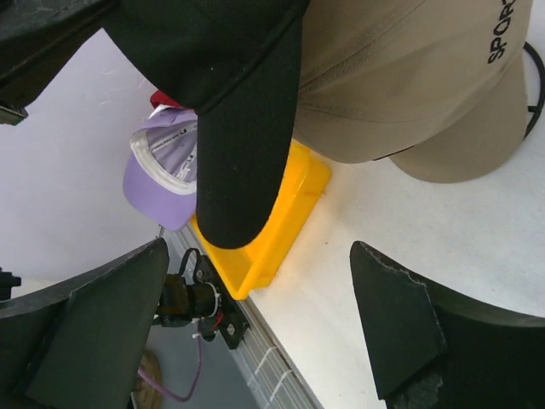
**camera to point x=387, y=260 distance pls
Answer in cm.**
11.6 cm

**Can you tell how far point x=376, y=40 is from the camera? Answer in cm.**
17.1 cm

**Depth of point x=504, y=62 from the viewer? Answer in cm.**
20.9 cm

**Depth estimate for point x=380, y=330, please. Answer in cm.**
10.9 cm

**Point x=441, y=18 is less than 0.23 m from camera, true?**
yep

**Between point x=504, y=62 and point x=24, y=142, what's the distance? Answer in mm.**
736 mm

